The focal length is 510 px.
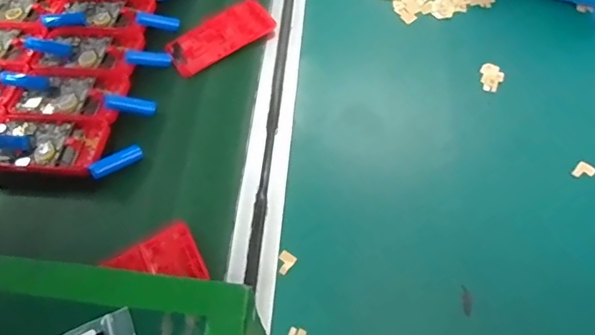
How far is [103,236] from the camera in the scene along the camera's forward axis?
42.9cm

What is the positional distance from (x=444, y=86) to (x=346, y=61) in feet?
0.34

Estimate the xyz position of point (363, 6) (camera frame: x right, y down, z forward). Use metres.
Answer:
(0.074, -0.188, 0.583)

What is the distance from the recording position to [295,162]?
479 millimetres

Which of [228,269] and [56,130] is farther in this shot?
[56,130]

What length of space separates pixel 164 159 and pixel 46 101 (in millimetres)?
152

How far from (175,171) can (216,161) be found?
40 mm

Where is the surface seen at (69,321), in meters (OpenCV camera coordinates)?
(-0.135, 0.090, 0.295)

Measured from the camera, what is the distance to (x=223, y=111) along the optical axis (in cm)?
51.8

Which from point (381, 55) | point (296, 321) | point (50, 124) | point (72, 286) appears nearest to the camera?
point (72, 286)

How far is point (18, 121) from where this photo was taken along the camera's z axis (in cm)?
49.5

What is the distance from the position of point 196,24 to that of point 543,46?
14.77 inches

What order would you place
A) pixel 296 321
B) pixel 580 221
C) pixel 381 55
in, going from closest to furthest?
pixel 296 321 < pixel 580 221 < pixel 381 55

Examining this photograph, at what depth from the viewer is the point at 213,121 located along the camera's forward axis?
511 millimetres

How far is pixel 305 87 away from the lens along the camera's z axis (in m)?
0.53

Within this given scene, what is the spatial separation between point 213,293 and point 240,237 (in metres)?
0.13

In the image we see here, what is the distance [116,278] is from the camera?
0.31 metres

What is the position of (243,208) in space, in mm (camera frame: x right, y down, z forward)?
(-49, 35, 448)

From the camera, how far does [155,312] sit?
0.29 metres

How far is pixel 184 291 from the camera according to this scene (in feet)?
0.98

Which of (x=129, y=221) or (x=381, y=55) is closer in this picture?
(x=129, y=221)

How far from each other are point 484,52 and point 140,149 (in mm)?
363

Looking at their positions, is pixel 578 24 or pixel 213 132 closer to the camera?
pixel 213 132
